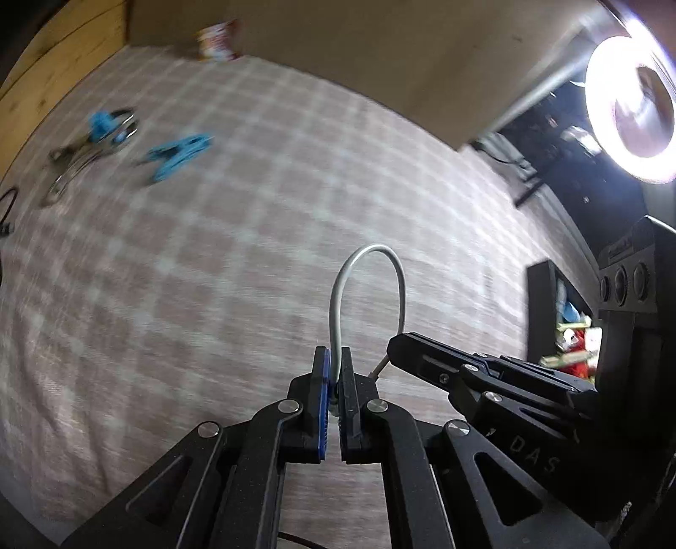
What's the distance from my viewpoint to the spot at (191, 391)? [cm] No need to be exact.
=> 13 centimetres
What is the distance between the camera and the blue clothespin at (180, 156)? [cm] No need to be exact.
=> 16 centimetres
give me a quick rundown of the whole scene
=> A black two-finger gripper is holding a looped grey cable or tube above a cloth-covered surface, with another black robot arm or gripper part on the right. A blue clip and a metal tool with blue on it lie at the upper left, and a small red packet sits near the top edge. A bright ring light is at the upper right, with a dark box of colorful items below it.
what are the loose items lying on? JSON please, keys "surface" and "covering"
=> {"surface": "flat work surface", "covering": "grayish-brown and white cloth"}
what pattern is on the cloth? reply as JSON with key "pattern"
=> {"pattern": "plaid"}
Is the separation between the spot at (467, 294) and the camera under 14 centimetres? (yes/no)
=> no
Give the 3D distance separating the spot at (143, 363) and the blue clothespin at (180, 156). [cm] No need to be exact.
=> 15 centimetres
